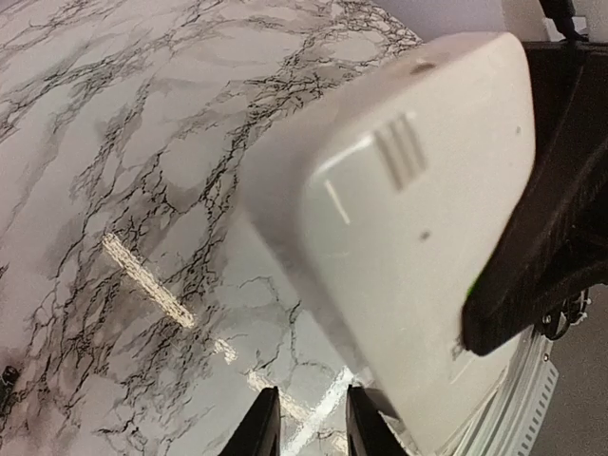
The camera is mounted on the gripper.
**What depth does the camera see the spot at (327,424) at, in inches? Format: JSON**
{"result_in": 8.1}

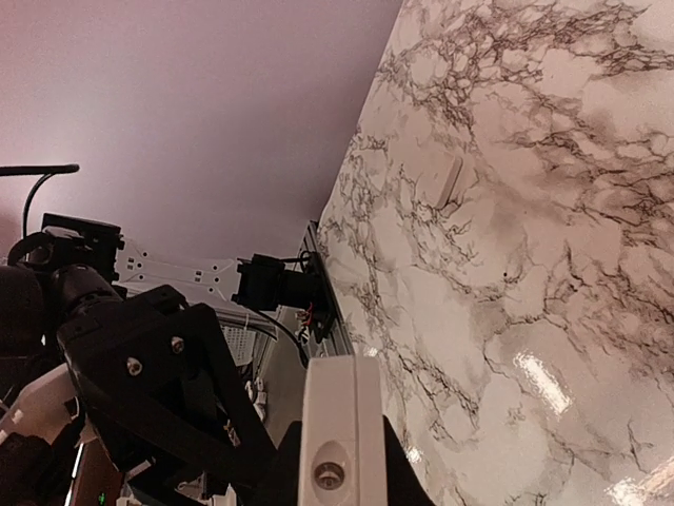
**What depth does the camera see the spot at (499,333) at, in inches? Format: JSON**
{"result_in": 9.2}

